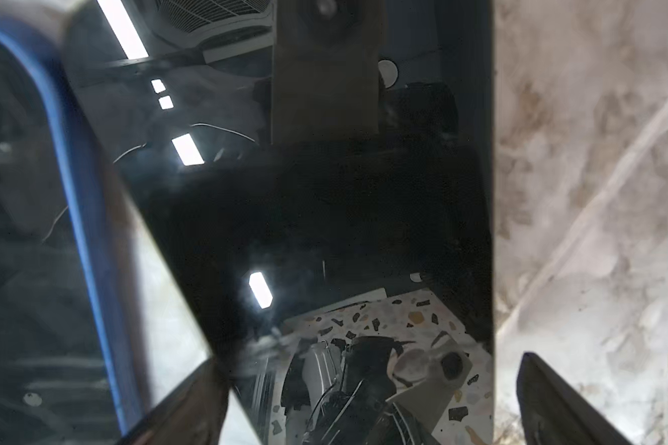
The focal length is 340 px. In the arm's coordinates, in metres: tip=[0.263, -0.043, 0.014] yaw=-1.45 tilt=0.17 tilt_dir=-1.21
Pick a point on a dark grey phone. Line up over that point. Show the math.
Dark grey phone: at (215, 92)
Spot straight below the gripper: (372, 371)
Error right in the image ≈ -0.028 m
Error up in the image ≈ 0.074 m
Image right, in the arm's axes = (cos(yaw), sin(yaw)) = (cos(-1.45), sin(-1.45)) = (0.121, -0.993)
Image up, in the arm's axes = (-sin(yaw), cos(yaw)) = (0.993, 0.121)
Move = error right × image right + error up × image up = -0.028 × (0.121, -0.993) + 0.074 × (0.993, 0.121) = (0.070, 0.037) m
Goal = tip + move = (0.263, -0.043) + (0.070, 0.037) = (0.333, -0.006) m
Distance to move = √(0.070² + 0.037²) = 0.079 m
Already lined up (within 0.02 m)? 0.079 ≥ 0.02, so no
